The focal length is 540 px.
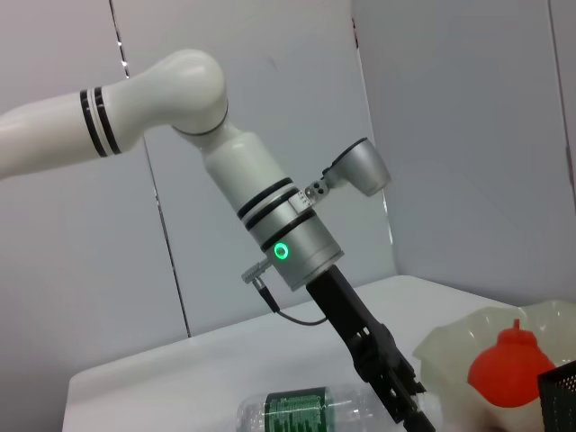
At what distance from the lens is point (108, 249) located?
0.862 m

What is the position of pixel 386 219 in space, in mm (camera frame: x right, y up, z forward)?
(174, -3, 1027)

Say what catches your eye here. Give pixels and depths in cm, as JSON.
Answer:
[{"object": "plate", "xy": [450, 346], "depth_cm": 56.3}, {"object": "bottle", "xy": [315, 413], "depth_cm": 46.2}]

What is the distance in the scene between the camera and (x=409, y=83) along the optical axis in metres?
0.872

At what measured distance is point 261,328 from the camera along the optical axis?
88.0cm

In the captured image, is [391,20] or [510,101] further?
[391,20]

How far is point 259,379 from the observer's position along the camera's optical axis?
68.8 cm

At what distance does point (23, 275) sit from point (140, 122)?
1.620ft

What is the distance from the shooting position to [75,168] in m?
0.832

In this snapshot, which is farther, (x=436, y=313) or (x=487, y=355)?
(x=436, y=313)

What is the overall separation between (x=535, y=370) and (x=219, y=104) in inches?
13.28

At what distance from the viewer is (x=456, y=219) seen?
0.844 metres

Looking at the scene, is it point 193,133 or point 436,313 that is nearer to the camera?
point 193,133

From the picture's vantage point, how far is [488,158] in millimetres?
752

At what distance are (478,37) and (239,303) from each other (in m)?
0.561

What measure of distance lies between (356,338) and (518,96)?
0.407 m

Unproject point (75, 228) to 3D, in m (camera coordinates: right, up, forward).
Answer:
(-0.335, -0.017, 0.840)

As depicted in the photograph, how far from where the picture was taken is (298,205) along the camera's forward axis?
1.498ft
